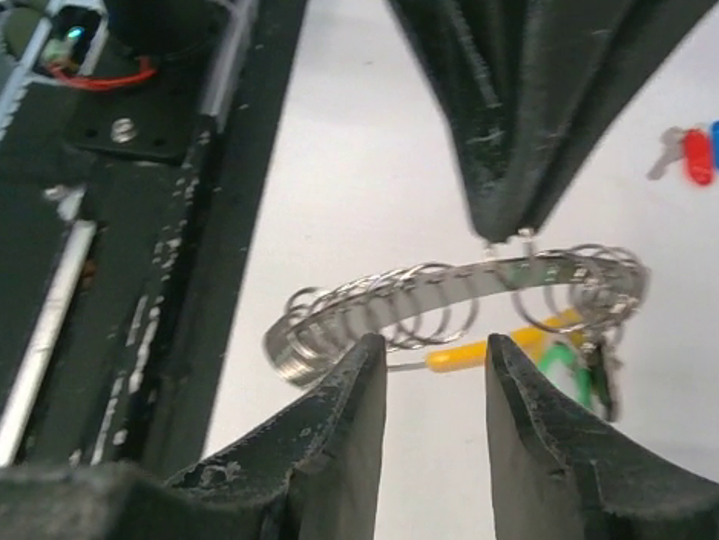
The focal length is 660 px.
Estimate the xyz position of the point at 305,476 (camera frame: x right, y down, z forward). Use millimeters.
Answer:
(-6, 23, 75)

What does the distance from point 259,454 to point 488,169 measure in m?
0.08

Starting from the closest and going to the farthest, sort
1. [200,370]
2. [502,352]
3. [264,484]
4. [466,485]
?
[264,484]
[502,352]
[466,485]
[200,370]

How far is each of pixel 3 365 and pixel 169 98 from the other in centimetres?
18.4

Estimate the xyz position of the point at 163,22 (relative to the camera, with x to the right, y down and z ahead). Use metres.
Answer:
(-0.116, -0.149, 0.413)

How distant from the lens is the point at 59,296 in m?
0.38

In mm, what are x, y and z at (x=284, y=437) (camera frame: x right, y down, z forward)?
(-10, 22, 90)

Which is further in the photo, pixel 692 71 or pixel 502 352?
pixel 692 71

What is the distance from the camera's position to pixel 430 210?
1.348ft

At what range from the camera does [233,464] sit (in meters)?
0.08

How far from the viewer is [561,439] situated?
8.4 cm

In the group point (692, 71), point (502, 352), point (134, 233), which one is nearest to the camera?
point (502, 352)

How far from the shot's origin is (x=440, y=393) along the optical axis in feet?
1.18

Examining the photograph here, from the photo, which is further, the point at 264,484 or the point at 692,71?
the point at 692,71

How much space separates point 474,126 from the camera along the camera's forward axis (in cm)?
13.7

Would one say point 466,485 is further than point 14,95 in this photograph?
No

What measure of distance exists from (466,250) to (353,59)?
16.6 cm

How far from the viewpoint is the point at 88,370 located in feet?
1.18

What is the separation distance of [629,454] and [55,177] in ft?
1.30

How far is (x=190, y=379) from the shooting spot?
364 mm

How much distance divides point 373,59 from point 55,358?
0.28m

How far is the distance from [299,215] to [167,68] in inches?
5.31

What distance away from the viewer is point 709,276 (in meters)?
0.40
